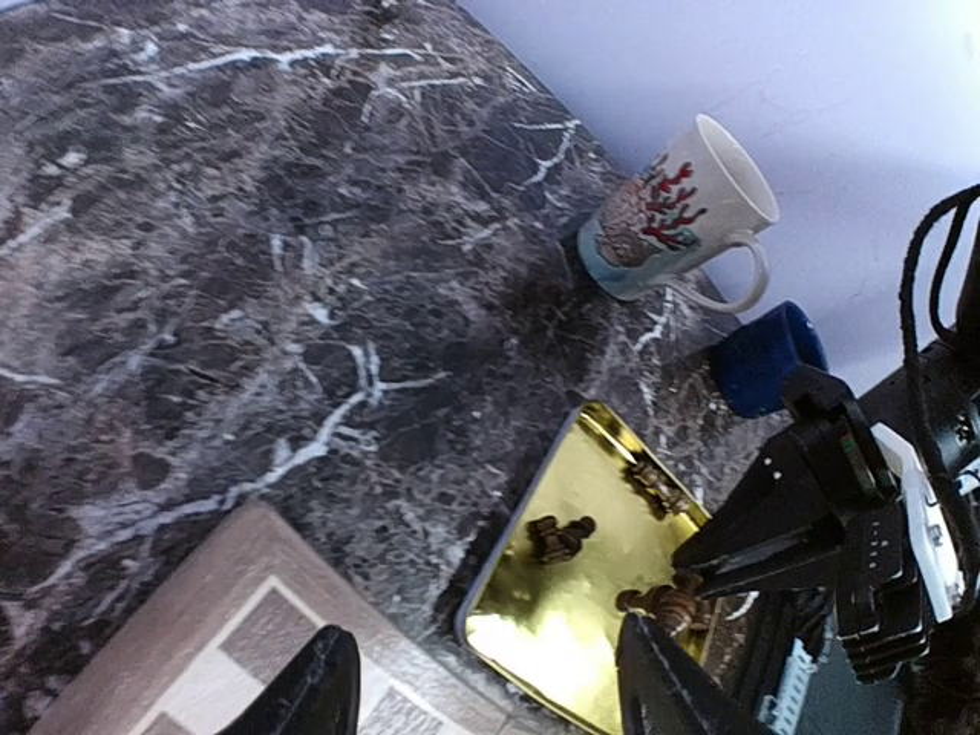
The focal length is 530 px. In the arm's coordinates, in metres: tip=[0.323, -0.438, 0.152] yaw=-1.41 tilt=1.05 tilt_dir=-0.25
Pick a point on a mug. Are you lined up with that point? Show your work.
Mug: at (702, 199)
Spot straight below the gripper: (302, 632)
Offset right in the image ≈ 0.181 m
Offset up in the image ≈ 0.245 m
Image right, in the arm's axes = (cos(yaw), sin(yaw)) = (cos(-1.41), sin(-1.41)) = (0.160, -0.987)
Image up, in the arm's axes = (-sin(yaw), cos(yaw)) = (0.987, 0.160)
Move = offset right × image right + offset up × image up = 0.181 × (0.160, -0.987) + 0.245 × (0.987, 0.160) = (0.271, -0.139) m
Goal = tip + move = (0.323, -0.438) + (0.271, -0.139) = (0.594, -0.577) m
Distance to move = √(0.271² + (-0.139)²) = 0.305 m
Lined up (within 0.02 m)? 0.305 ≥ 0.02, so no
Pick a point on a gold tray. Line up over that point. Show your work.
Gold tray: at (542, 623)
Spot straight below the gripper: (302, 632)
Offset right in the image ≈ 0.126 m
Offset up in the image ≈ 0.007 m
Image right, in the arm's axes = (cos(yaw), sin(yaw)) = (cos(-1.41), sin(-1.41)) = (0.160, -0.987)
Image up, in the arm's axes = (-sin(yaw), cos(yaw)) = (0.987, 0.160)
Move = offset right × image right + offset up × image up = 0.126 × (0.160, -0.987) + 0.007 × (0.987, 0.160) = (0.027, -0.123) m
Goal = tip + move = (0.323, -0.438) + (0.027, -0.123) = (0.350, -0.561) m
Distance to move = √(0.027² + (-0.123)²) = 0.126 m
Lined up to begin with (within 0.02 m)? 0.126 ≥ 0.02, so no
